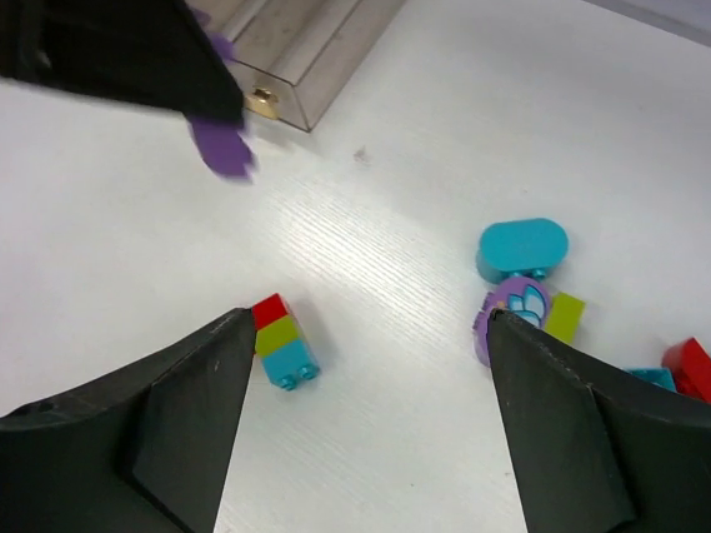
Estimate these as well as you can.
Would nudging the small red lego @ (699, 377) leftward in the camera's view give it more room from the teal-blue brick @ (290, 365)?
no
To push the small red lego @ (699, 377) closer to the lime green brick @ (562, 322), which way in the camera image should the gripper shove it, left or right?
left
If a detector's box slid from the lime green brick @ (562, 322) onto the teal-blue brick @ (290, 365) by mistake, did it slide left or right?
left
